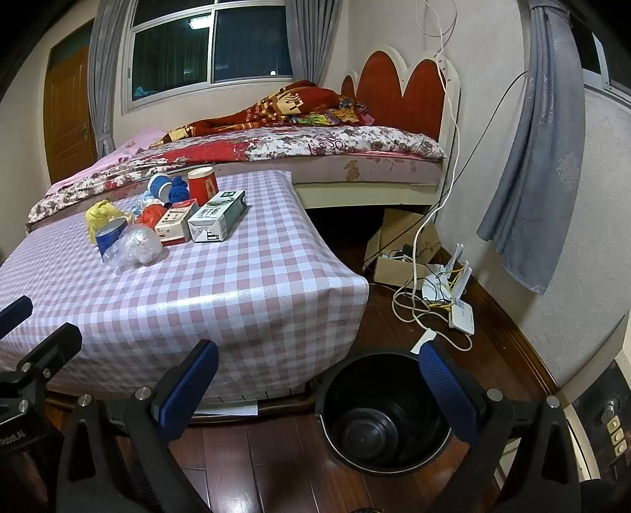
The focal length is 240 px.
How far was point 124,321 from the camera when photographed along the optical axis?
0.217 metres

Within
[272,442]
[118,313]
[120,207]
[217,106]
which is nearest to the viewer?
[118,313]

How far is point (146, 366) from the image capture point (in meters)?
0.254

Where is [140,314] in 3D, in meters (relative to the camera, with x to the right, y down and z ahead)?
(-0.206, 0.049, 0.223)

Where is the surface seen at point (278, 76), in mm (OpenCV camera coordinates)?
(-347, -1718, 1604)

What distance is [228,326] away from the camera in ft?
0.830

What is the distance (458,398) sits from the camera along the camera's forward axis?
2.67 inches

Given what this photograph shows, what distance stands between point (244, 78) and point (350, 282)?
2217mm

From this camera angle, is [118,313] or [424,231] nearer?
[118,313]

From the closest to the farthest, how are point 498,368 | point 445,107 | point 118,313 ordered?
point 118,313 < point 498,368 < point 445,107

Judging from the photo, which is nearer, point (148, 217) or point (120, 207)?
point (148, 217)

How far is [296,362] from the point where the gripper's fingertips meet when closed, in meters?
0.234

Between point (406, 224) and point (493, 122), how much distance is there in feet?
1.999

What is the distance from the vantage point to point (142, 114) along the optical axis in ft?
4.505

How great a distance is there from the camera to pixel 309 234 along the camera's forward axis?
358 mm

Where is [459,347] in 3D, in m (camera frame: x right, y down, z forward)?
(0.472, 0.250, 0.683)

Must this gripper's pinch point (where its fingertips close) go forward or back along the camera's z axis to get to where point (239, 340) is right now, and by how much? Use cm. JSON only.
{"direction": "forward", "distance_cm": 14.2}

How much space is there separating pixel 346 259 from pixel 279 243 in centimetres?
74.7

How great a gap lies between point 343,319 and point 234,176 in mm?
522

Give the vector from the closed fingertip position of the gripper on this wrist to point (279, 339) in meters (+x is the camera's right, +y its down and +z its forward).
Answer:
(-0.049, 0.048, 0.164)

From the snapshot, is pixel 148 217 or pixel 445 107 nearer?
pixel 148 217

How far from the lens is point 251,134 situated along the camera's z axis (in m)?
0.886

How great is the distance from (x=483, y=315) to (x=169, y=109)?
2586mm

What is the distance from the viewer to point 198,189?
0.400 meters

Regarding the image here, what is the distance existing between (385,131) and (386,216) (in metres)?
0.383

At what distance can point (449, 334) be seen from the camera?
0.731 metres

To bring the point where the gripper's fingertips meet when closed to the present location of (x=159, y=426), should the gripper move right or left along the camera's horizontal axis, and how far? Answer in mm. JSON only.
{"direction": "left", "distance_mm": 52}
